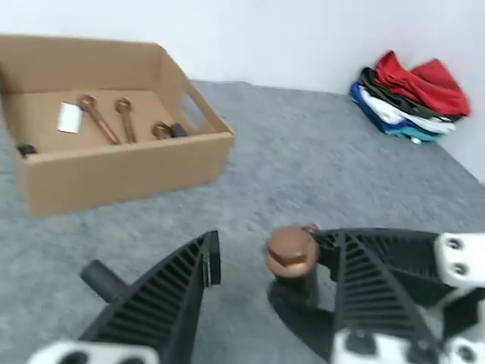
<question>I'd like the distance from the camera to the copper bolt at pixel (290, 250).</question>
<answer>125 millimetres</answer>
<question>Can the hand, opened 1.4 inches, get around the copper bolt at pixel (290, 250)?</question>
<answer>yep</answer>
